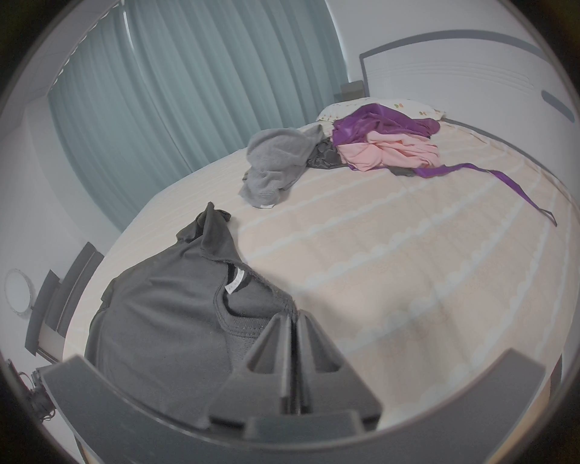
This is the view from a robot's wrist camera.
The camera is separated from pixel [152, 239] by 41 cm.
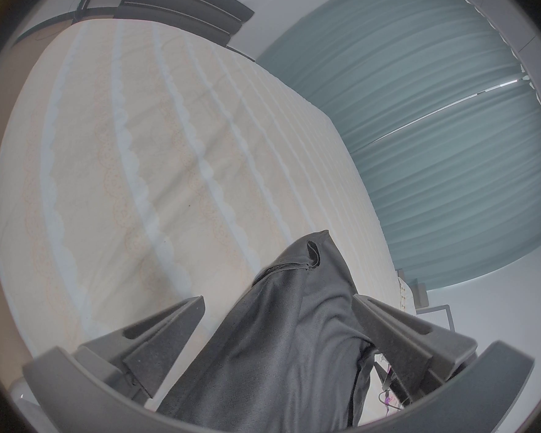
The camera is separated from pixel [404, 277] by 132 cm.
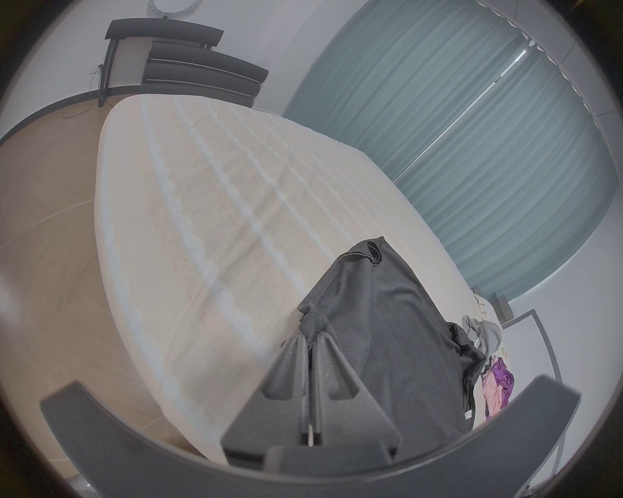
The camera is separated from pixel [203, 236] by 15 cm.
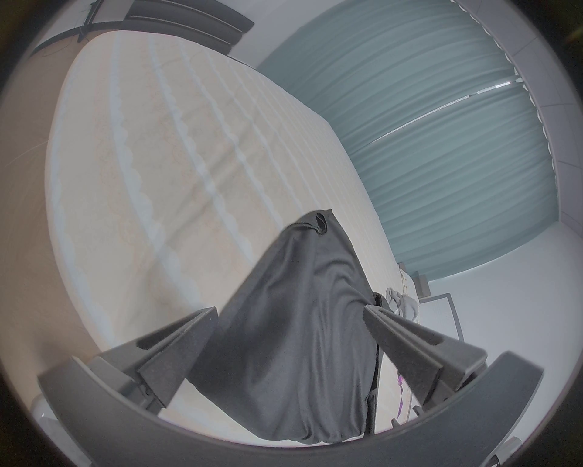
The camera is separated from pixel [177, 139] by 14 cm.
